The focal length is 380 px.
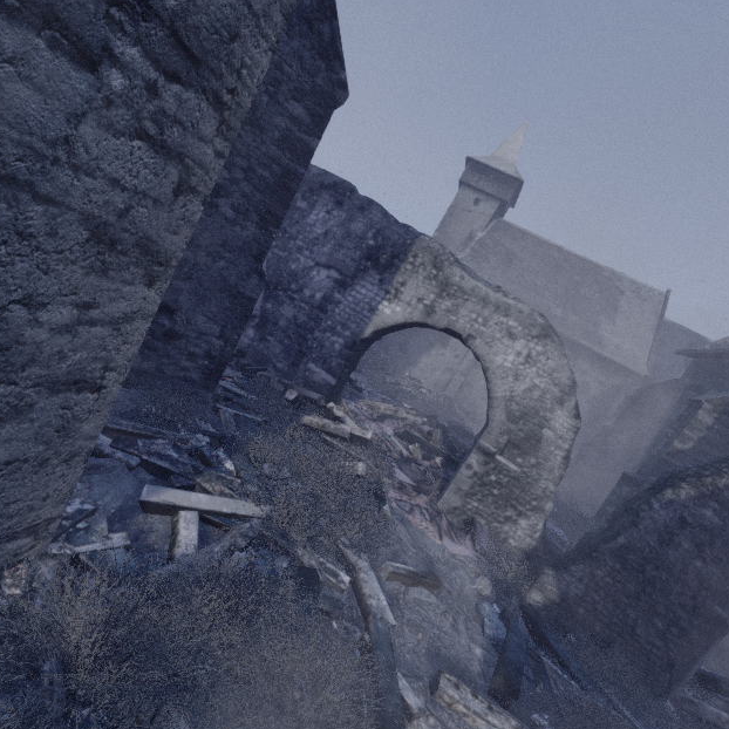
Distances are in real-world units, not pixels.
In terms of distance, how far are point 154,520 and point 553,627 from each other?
5306mm

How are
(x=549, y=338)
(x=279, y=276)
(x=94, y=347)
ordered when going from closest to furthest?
(x=94, y=347), (x=549, y=338), (x=279, y=276)

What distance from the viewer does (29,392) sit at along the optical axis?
181 centimetres

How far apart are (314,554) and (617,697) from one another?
374 centimetres

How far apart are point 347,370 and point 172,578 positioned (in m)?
5.42

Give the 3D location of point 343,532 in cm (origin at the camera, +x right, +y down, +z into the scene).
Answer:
(-24, 198, 444)

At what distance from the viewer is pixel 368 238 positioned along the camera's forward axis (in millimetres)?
7464

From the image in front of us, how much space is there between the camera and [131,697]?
1.85 meters

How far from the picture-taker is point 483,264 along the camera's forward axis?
83.4 ft

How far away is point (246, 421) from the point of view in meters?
5.88

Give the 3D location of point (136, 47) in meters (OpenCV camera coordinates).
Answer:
(-0.88, -1.23, 1.43)

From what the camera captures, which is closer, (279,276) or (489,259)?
(279,276)

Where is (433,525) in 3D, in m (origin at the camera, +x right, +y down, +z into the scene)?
(1.11, 2.61, 6.12)

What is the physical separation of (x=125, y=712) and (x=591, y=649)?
5.23 metres

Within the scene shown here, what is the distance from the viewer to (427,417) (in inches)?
440

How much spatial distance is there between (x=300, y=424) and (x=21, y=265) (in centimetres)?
542

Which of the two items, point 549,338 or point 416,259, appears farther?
point 416,259

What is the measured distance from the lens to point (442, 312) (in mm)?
6934

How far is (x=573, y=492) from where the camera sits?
15265mm

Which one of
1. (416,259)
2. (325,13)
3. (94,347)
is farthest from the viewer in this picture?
(416,259)

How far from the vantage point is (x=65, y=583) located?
7.13ft

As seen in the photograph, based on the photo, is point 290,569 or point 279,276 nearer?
point 290,569

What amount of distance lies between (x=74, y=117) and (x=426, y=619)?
16.2 feet
